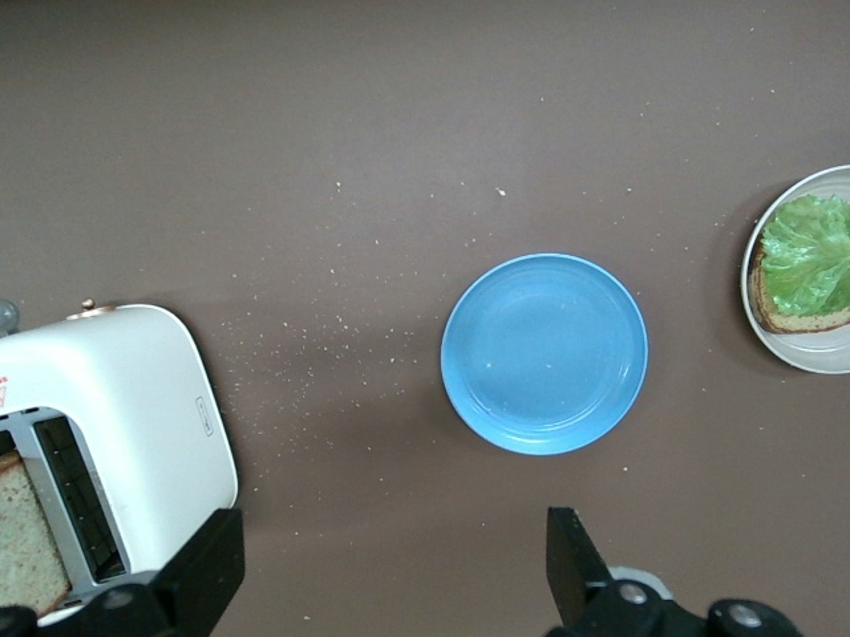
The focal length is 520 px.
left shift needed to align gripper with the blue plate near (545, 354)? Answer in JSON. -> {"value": false}
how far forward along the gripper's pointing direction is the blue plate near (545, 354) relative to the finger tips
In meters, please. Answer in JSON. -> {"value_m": 0.347}
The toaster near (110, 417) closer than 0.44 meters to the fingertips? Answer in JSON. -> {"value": true}
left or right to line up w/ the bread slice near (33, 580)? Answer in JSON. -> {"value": "left"}
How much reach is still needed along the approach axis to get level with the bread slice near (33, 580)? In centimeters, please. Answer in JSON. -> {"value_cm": 17.7}
